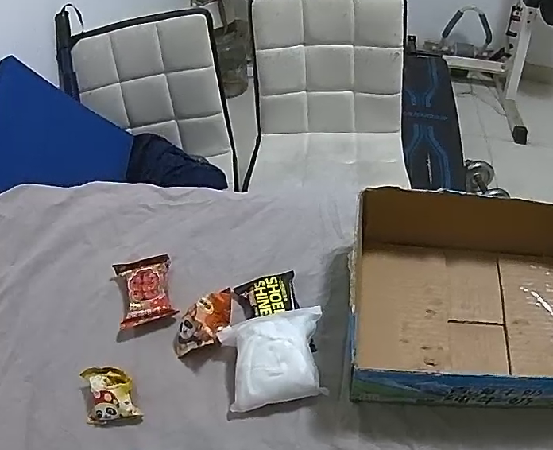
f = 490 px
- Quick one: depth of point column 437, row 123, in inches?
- I'd say 68.4 in.
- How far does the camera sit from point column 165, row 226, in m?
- Approximately 0.730 m.
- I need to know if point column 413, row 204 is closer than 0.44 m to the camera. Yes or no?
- No
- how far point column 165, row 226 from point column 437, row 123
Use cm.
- It's about 131.8 cm.
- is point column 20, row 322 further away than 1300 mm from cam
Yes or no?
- No
